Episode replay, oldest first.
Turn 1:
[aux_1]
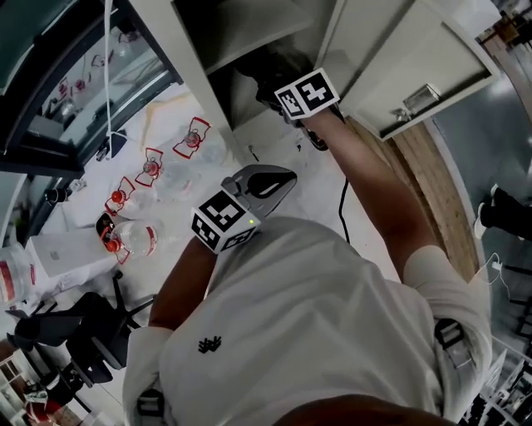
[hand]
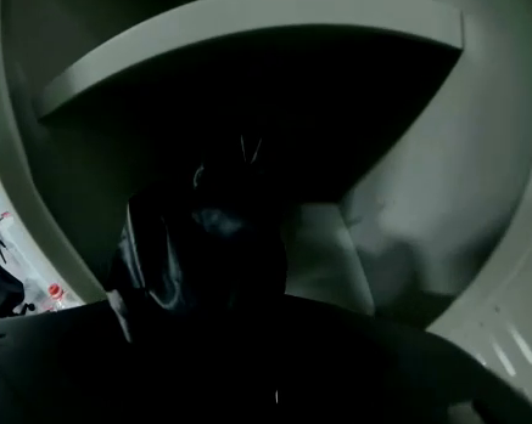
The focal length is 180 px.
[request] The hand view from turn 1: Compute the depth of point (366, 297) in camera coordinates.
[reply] around 0.16 m
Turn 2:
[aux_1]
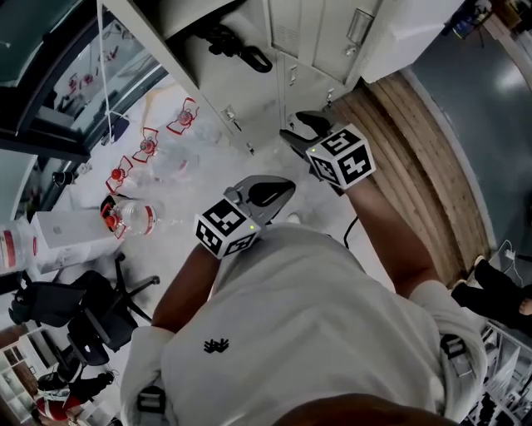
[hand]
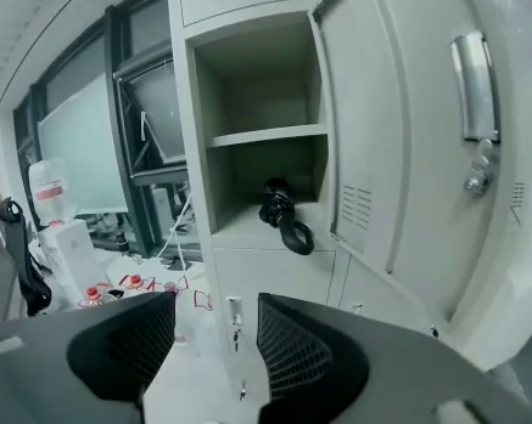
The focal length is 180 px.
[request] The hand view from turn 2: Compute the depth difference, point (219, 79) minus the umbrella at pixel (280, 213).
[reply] around 0.12 m
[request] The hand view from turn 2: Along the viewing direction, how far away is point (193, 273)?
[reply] around 1.01 m
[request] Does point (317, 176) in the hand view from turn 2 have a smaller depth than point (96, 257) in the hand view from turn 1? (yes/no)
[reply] no
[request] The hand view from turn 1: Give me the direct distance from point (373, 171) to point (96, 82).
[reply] around 0.23 m
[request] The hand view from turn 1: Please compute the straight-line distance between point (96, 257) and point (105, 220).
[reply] around 0.04 m
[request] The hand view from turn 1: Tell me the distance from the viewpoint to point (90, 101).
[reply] around 0.10 m
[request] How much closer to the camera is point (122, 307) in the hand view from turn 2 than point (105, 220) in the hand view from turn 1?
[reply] 0.08 m
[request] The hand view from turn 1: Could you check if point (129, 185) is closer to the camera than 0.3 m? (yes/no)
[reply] yes
